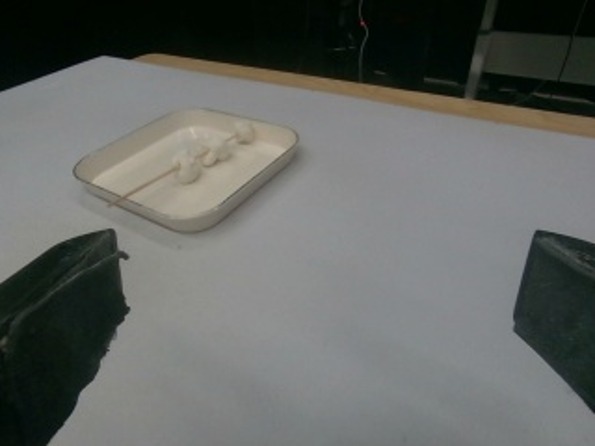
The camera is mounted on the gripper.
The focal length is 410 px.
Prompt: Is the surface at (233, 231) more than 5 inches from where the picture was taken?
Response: Yes.

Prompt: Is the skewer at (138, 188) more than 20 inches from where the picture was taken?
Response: No.

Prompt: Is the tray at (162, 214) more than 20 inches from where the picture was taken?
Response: No.

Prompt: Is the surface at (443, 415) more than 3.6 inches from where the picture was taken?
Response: Yes.

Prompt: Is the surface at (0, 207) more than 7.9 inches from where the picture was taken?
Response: Yes.

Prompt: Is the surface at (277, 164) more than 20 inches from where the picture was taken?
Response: No.

